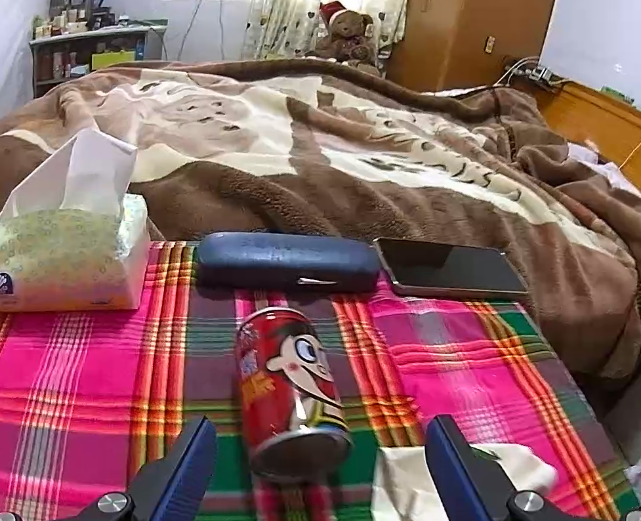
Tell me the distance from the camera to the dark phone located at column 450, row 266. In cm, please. 37.6
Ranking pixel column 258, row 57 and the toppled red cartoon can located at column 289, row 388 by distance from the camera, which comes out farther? pixel column 258, row 57
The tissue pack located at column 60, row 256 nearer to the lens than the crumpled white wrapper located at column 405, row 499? no
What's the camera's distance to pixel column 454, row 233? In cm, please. 58.6
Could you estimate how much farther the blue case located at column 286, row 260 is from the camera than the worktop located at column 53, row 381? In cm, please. 10.7
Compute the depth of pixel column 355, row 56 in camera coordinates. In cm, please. 225.3
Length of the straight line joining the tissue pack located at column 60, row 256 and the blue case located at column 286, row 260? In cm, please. 16.9
